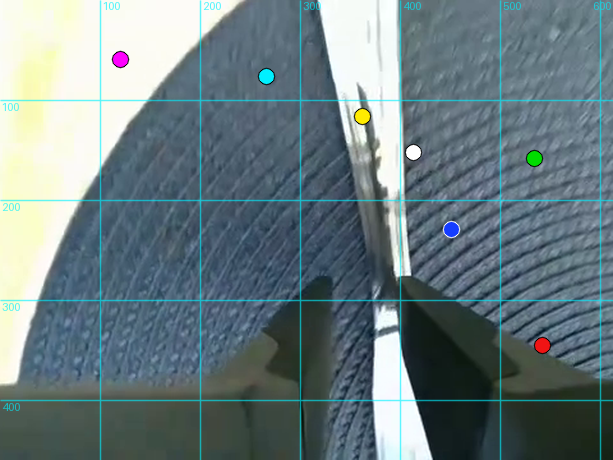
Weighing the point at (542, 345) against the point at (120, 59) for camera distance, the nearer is the point at (120, 59).
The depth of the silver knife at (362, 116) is 11 cm.
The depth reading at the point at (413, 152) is 12 cm.
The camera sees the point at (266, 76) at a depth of 11 cm.
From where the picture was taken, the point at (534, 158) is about 12 cm away.
